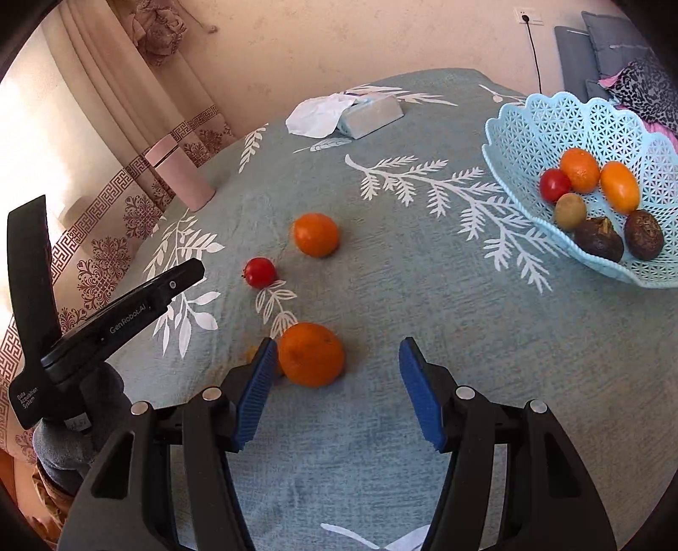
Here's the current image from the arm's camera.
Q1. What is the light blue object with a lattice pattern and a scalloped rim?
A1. It is a basket holding several pieces of fruit.

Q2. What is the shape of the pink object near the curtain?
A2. Roughly cylindrical

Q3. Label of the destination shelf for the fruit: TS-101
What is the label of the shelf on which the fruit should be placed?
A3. The label of the destination shelf is TS-101.

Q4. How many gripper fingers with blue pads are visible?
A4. There are two gripper fingers with blue pads.

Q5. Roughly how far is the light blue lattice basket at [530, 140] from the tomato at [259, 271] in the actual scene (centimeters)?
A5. 27.4

